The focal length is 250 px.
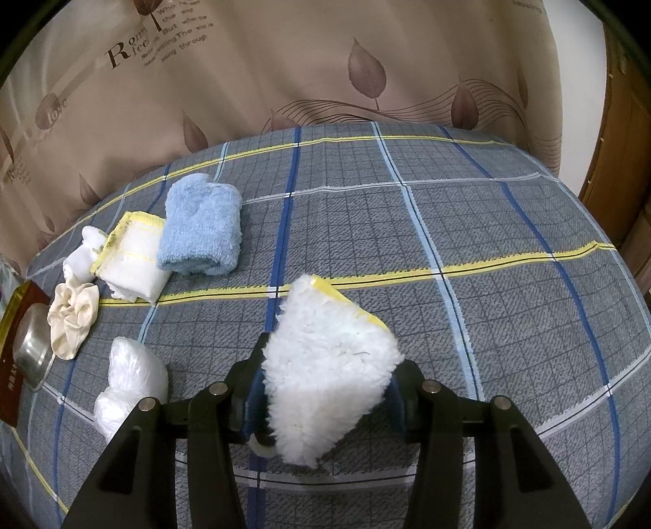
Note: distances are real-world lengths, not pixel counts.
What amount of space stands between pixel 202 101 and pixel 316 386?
37.7 cm

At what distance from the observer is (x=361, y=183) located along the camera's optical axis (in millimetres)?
222

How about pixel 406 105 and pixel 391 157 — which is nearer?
pixel 391 157

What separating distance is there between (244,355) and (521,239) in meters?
0.211

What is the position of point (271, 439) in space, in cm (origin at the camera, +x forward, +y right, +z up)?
(8.1, -2.0, -6.4)

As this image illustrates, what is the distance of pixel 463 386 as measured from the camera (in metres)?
0.099

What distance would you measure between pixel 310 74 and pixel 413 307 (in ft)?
1.056

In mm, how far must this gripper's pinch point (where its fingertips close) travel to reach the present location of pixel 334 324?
47

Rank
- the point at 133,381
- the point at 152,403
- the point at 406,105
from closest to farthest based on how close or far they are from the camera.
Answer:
1. the point at 152,403
2. the point at 133,381
3. the point at 406,105

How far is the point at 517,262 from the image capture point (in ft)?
0.448

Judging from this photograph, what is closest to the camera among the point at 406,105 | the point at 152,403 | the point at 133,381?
the point at 152,403

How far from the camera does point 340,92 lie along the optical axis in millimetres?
280

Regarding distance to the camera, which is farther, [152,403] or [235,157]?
[235,157]

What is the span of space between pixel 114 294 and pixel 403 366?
249mm

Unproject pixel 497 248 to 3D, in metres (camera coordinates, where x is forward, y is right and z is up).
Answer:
(0.148, 0.125, 0.020)

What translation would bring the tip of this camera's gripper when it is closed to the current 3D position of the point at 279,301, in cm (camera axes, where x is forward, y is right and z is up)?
(2.1, -2.8, 2.1)

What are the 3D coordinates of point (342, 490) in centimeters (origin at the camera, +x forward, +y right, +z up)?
(7.8, 0.8, -9.3)

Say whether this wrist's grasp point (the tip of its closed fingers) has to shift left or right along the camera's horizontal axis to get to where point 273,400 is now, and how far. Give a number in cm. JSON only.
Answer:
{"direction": "left", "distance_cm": 1.9}

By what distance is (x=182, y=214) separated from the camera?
0.166 meters

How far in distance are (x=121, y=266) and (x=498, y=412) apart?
24.4 centimetres

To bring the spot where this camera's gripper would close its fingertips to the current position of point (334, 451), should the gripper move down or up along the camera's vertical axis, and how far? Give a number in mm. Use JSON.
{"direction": "down", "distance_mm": 42}

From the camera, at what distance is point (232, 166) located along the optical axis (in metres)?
0.287

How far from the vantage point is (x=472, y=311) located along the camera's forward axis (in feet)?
0.406

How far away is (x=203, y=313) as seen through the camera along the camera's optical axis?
0.151m

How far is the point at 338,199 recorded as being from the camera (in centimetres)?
20.8

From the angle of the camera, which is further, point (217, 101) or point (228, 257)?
point (217, 101)

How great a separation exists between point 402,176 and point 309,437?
227 mm
